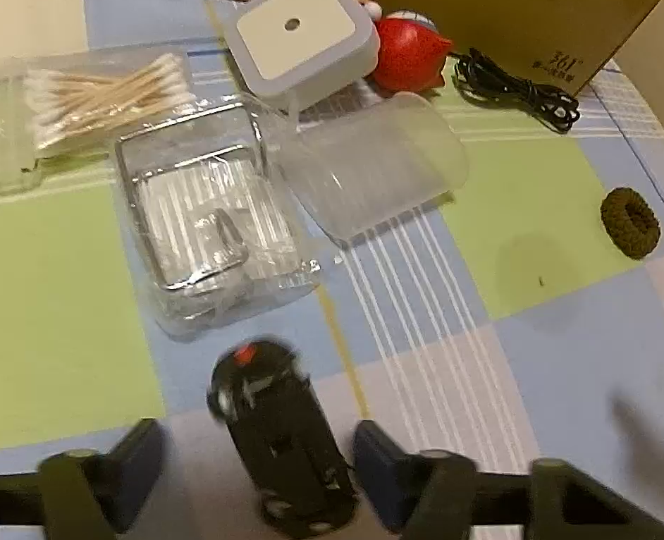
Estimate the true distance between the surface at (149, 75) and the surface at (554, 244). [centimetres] 22.3
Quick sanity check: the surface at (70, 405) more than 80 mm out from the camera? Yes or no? Yes.
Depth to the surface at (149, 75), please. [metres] 0.209
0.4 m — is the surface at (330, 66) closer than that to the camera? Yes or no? Yes.
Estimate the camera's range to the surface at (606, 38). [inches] 11.6
